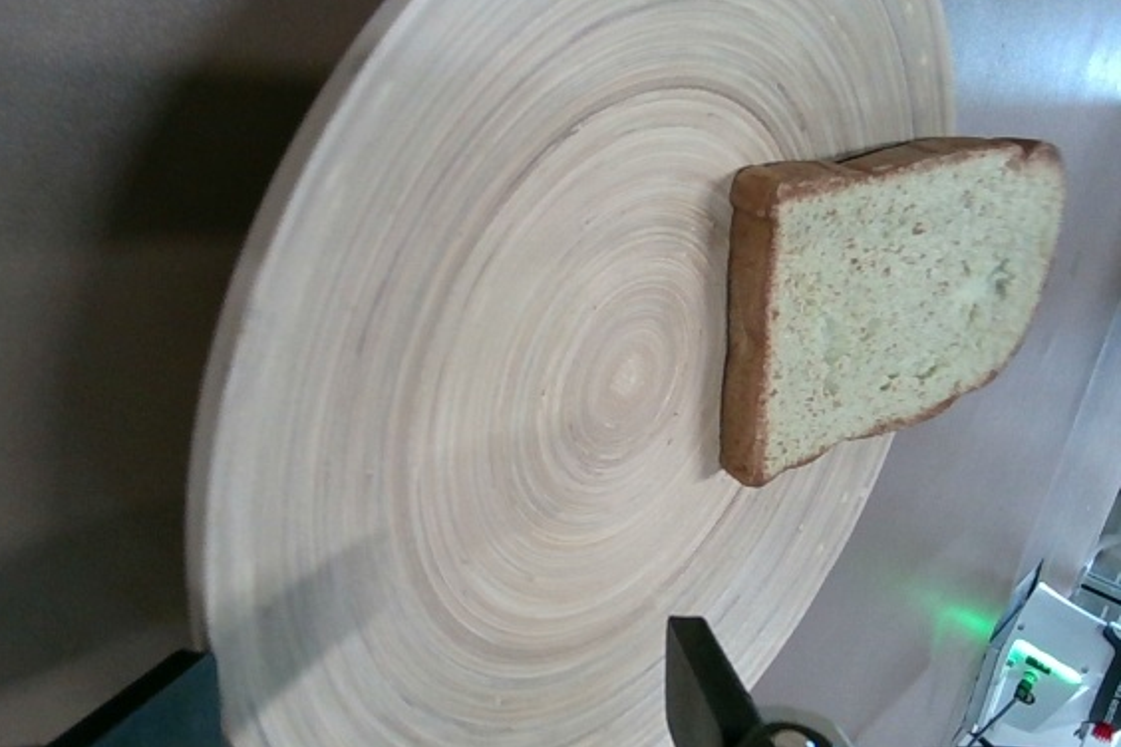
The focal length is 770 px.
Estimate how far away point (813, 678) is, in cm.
51.8
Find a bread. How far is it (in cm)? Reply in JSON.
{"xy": [889, 267], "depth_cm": 25.8}
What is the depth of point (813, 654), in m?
0.50
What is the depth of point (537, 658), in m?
0.24
